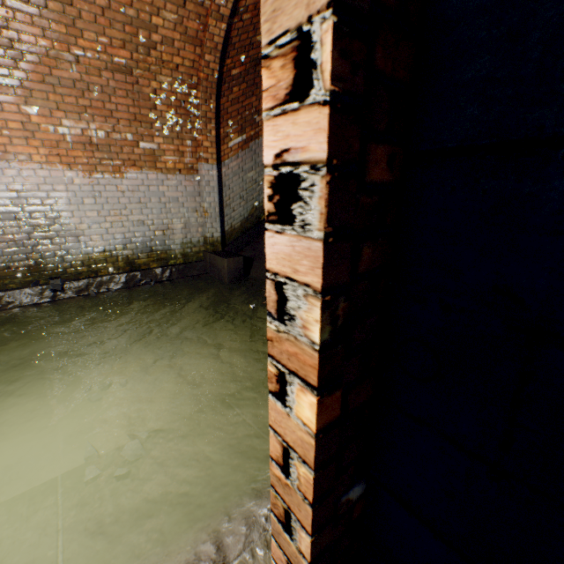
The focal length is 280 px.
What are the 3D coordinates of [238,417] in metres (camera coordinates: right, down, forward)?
(-0.37, 1.15, 2.41)

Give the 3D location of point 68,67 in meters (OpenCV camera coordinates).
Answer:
(-2.72, -2.73, 3.58)

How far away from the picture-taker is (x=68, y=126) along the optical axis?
383 cm

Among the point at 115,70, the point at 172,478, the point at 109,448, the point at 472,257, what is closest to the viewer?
the point at 472,257

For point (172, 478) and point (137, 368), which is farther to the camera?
point (137, 368)

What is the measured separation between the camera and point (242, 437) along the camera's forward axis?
216 centimetres

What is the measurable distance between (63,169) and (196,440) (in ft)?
13.3

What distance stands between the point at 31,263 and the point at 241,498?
4352 mm

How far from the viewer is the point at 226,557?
1208 millimetres

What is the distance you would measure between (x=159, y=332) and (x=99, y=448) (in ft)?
5.80

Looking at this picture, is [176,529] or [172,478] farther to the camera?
[172,478]

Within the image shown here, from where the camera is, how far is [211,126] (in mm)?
4777

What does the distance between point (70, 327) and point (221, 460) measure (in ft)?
10.4

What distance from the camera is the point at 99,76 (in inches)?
149

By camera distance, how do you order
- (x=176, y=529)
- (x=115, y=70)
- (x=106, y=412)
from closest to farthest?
1. (x=176, y=529)
2. (x=106, y=412)
3. (x=115, y=70)

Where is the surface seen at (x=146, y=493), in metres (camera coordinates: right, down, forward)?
(-0.84, 1.32, 1.76)

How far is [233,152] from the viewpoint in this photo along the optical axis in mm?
5391

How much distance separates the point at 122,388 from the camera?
9.80ft

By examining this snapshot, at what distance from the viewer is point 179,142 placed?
4.74m

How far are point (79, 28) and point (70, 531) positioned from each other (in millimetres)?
5002

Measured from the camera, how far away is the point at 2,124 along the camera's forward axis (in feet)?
11.3

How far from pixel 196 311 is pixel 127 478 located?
2815 millimetres

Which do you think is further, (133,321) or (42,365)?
(133,321)
